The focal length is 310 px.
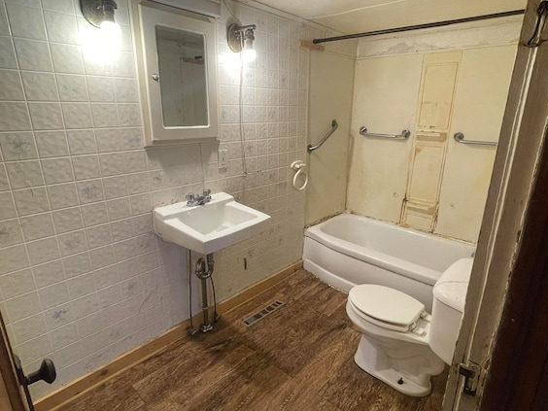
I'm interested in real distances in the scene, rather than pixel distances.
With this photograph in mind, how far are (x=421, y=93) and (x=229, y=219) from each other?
195 centimetres

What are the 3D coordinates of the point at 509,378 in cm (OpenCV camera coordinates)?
(38, 28, 48)

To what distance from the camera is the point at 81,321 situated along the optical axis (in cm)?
157

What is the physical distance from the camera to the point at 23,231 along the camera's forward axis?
1.33 metres

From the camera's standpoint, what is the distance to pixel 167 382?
170 centimetres

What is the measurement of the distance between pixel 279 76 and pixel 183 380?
2.04 meters

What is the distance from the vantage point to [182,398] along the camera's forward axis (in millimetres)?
1602

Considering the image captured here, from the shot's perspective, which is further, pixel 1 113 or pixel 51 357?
pixel 51 357

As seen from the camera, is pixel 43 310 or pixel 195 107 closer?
pixel 43 310

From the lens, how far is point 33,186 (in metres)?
1.32

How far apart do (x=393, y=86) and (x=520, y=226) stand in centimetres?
263

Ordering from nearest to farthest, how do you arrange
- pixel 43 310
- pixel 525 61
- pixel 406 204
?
pixel 525 61 → pixel 43 310 → pixel 406 204

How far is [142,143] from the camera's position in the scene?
1615mm

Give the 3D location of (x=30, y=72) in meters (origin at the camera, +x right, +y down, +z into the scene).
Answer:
(-0.96, -0.53, 1.24)

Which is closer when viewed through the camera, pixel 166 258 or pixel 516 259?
pixel 516 259

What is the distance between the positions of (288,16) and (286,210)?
4.66ft

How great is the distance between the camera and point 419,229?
282 cm

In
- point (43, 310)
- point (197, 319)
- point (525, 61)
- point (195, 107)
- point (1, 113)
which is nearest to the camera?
point (525, 61)

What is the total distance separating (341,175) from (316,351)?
1.77m

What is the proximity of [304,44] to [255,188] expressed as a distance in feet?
3.80

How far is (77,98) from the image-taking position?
137cm

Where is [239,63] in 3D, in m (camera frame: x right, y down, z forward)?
(-0.21, -0.89, 1.93)

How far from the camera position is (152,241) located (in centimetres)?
176
